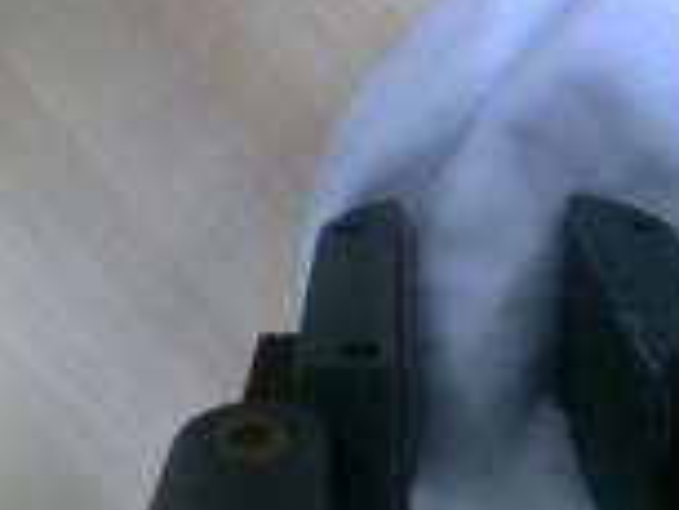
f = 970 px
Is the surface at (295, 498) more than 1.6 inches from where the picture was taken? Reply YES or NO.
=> YES
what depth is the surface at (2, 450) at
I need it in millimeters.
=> 150 millimeters.
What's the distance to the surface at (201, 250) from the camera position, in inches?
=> Around 5.5 inches.
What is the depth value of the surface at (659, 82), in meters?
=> About 0.087 meters.
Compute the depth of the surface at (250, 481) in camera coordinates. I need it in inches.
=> Somewhere near 2.5 inches.
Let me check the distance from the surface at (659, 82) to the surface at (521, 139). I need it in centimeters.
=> The distance is about 1.4 centimeters.
